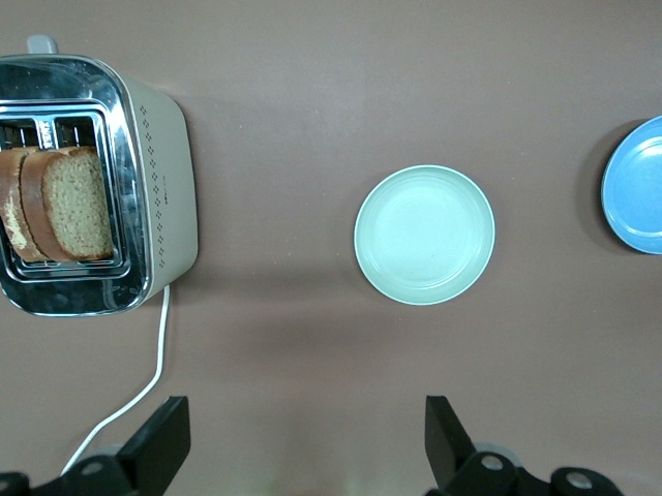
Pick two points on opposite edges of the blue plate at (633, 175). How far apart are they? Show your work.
Actual size ≈ 16.0 cm
Opposite edges: (632, 132), (632, 246)
Size in the image = 246 - 132 = 114 px
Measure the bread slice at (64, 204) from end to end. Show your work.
Actual size ≈ 9.9 cm
Opposite edges: (57, 150), (72, 259)
Size in the image = √((72 - 57)² + (259 - 150)²) = 110 px
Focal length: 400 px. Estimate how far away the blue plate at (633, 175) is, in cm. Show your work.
Depth = focal length × actual size / size in the image = 400 × 16.0 / 114 = 56.1 cm
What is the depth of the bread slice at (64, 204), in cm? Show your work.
Depth = focal length × actual size / size in the image = 400 × 9.9 / 110 = 36.0 cm
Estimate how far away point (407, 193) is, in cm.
56.6
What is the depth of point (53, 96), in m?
0.361
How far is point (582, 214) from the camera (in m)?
0.584
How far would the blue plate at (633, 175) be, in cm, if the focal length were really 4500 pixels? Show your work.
Depth = focal length × actual size / size in the image = 4500 × 16.0 / 114 = 631.6 cm
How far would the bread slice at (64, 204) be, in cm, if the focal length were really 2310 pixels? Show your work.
Depth = focal length × actual size / size in the image = 2310 × 9.9 / 110 = 207.9 cm
